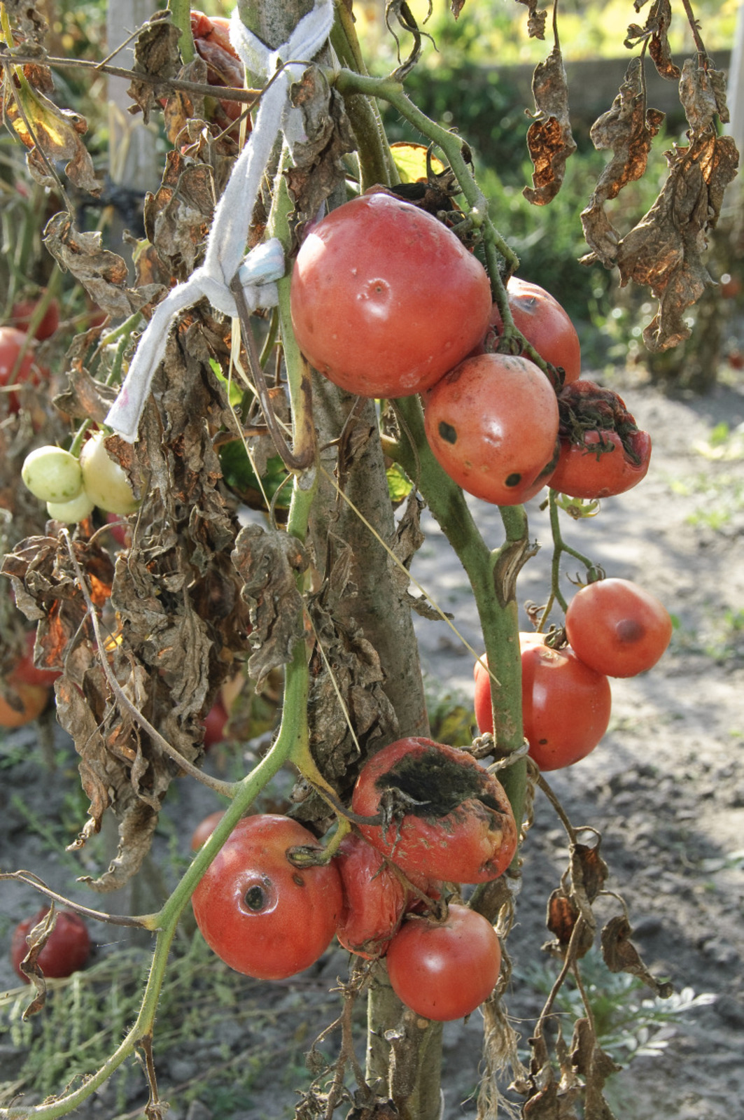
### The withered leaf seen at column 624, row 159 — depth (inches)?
24.3

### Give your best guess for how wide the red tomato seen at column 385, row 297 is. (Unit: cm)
6.6

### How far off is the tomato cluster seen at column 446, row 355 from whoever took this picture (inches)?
20.4

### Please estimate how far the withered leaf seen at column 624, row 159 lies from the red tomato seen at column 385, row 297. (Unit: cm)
17.0

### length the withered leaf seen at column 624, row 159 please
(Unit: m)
0.083

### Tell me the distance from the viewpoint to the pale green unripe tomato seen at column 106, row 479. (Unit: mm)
729

